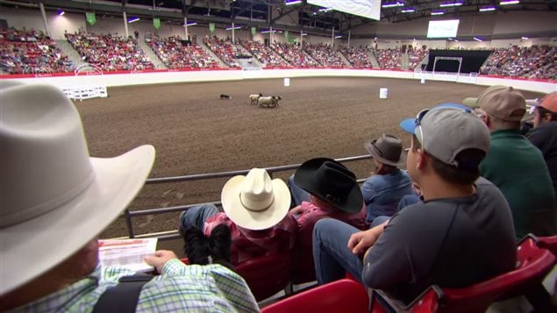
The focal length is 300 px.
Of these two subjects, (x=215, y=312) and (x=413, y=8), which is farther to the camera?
(x=413, y=8)

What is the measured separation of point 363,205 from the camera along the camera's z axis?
2.45 m

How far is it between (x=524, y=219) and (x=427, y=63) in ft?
148

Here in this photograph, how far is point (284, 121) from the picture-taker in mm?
10148

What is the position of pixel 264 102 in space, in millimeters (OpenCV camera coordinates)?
(-575, -2228, 12195)

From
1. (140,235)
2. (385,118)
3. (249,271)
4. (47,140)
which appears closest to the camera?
(47,140)

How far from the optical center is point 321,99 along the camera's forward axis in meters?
15.2

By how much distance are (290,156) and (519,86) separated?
1068 inches

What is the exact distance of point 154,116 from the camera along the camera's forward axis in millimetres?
10492

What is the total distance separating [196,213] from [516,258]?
2.44 metres

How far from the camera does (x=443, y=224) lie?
136 cm

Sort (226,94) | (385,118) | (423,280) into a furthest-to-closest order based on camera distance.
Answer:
(226,94) > (385,118) > (423,280)

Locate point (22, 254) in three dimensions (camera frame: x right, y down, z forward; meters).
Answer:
(-0.58, 0.22, 0.68)

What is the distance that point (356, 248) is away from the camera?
5.98 ft

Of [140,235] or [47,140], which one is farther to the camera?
[140,235]

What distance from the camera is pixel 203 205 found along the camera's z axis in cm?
301

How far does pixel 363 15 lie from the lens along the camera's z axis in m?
26.7

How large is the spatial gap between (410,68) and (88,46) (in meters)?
38.1

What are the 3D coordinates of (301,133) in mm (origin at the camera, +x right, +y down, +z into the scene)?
(665, -665, 8680)

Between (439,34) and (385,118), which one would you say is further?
(439,34)

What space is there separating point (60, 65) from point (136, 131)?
17.1m

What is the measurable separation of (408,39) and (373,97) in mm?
34563

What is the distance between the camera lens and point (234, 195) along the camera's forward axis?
2.29 meters
